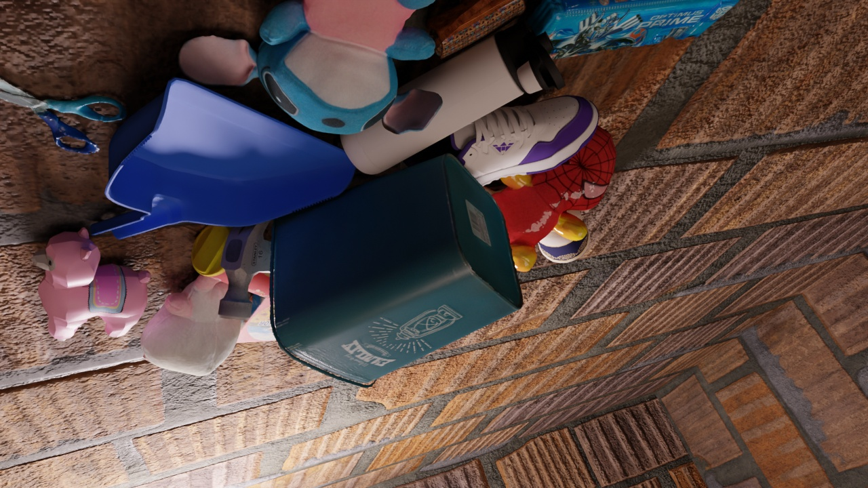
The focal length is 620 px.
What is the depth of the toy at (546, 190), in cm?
83.2
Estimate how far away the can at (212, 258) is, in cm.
77.6
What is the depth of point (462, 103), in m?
0.586
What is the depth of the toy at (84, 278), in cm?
70.5
